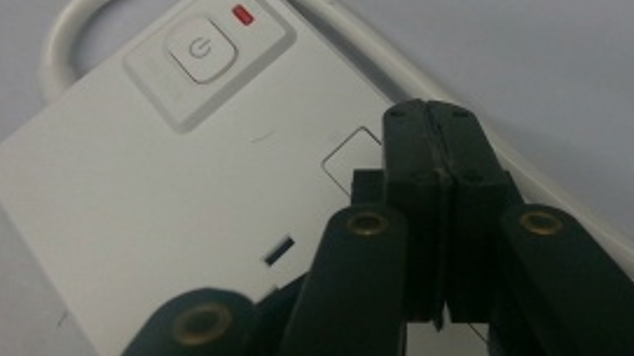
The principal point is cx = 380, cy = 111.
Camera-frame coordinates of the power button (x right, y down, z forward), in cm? (-4.6, -1.6, 13.0)
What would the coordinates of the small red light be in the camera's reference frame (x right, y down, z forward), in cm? (-3.6, -2.6, 13.4)
